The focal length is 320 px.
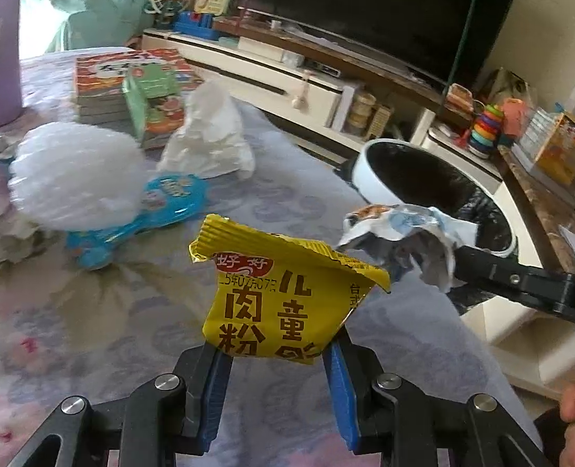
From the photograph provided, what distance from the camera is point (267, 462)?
11.9 cm

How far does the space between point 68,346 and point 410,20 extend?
1.490 metres

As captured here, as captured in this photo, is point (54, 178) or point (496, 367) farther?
point (496, 367)

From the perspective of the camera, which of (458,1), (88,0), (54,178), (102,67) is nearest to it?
(54,178)

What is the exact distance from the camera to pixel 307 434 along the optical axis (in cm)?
13.4

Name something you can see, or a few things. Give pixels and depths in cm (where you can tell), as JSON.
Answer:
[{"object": "crumpled tissue", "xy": [208, 137], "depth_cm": 21.6}, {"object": "white foam fruit net", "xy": [77, 179]}, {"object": "blue snack packet", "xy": [148, 216], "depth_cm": 18.1}, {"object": "yellow snack wrapper", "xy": [284, 294], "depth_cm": 9.6}]

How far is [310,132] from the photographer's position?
4.522 ft

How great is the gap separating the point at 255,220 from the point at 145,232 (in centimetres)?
7.7

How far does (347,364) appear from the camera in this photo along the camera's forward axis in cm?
8.7

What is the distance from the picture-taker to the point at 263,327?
9.5 centimetres

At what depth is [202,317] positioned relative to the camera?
165 mm

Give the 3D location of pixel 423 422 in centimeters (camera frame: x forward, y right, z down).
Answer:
(6.1, 3.2, 4.3)

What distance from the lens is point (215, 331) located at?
3.71 inches

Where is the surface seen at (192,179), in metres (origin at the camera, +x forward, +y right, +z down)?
(0.213, -0.064, -0.037)

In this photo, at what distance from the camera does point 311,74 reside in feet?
4.143

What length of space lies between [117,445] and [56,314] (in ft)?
0.356

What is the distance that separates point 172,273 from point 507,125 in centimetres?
139.7

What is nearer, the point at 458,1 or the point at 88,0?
the point at 458,1
